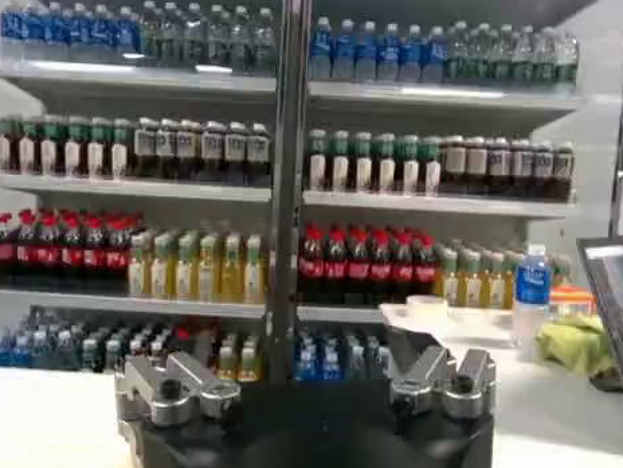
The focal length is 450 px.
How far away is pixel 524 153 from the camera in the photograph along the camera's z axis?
4.719 feet

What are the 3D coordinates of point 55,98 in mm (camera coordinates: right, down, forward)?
(-968, -509, 1642)

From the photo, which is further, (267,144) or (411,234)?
(411,234)

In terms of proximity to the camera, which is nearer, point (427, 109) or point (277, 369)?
point (277, 369)

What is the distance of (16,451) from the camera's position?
0.415 meters

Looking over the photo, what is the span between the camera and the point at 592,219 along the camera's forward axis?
1433 mm

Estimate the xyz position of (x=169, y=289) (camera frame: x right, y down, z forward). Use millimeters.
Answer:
(-442, 174, 1361)

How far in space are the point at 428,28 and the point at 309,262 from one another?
855 mm

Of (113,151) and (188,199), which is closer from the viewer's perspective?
(113,151)

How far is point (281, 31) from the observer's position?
124.6 cm

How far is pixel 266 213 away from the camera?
1703mm

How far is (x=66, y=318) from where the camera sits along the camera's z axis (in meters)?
1.517

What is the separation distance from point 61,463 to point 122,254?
1023mm

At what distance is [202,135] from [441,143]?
75.8 cm

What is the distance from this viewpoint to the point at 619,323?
567mm

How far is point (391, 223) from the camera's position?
1673 millimetres

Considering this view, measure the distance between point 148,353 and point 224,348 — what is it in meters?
0.239

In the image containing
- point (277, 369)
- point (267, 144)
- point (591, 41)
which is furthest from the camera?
point (591, 41)

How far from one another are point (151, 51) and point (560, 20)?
4.436 ft

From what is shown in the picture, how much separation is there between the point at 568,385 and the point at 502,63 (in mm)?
1101

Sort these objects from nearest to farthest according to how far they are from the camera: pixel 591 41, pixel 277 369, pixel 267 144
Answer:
pixel 277 369, pixel 267 144, pixel 591 41

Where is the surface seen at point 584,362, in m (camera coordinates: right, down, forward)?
(0.462, 0.217, 0.761)

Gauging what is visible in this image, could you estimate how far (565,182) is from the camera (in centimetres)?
145.1
